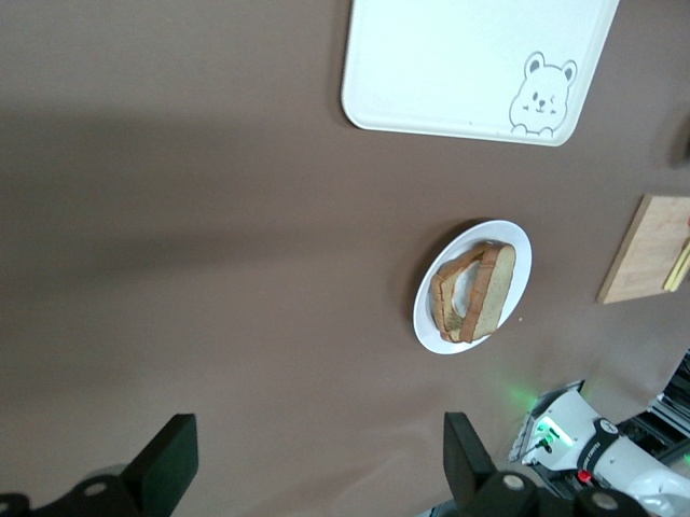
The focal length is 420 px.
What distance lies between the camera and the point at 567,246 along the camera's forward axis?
74.3 cm

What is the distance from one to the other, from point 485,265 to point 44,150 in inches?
19.48

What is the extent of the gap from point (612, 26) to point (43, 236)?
722mm

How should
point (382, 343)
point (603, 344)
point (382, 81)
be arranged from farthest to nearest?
point (603, 344) > point (382, 343) > point (382, 81)

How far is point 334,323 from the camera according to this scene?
560 millimetres

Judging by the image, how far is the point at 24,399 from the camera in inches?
16.02

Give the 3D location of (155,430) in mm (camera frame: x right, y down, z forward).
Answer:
(-230, 199, 494)

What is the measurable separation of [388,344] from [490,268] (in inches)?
7.31

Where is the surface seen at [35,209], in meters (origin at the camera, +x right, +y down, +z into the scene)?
(-0.263, -0.045, 0.347)

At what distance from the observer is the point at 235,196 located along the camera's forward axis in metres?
0.423

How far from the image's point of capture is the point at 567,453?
3.020 feet

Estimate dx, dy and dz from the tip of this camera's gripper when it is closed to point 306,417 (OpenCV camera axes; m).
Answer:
(-0.051, 0.164, 0.446)

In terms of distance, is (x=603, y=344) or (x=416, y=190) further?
(x=603, y=344)

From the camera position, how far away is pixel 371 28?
0.413m

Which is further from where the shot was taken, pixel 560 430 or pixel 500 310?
pixel 560 430

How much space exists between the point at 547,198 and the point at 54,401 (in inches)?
27.64

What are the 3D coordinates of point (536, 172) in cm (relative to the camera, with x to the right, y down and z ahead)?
(28.0, -13.5, 61.9)

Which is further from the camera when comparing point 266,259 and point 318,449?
point 318,449

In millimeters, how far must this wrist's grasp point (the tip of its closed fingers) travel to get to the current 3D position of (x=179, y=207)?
305

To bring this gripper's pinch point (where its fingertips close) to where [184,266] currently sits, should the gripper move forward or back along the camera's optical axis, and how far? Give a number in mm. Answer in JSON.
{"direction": "forward", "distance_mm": 264}

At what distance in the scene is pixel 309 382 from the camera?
584 millimetres

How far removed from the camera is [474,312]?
56.7 centimetres

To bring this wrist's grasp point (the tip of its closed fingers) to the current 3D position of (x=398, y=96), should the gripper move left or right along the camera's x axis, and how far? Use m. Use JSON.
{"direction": "right", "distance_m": 0.065}

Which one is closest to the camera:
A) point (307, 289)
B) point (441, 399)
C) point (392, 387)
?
point (307, 289)

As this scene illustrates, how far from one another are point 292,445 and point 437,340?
0.881 ft

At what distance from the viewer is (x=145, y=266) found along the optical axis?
16.10 inches

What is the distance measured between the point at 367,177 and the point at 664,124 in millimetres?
597
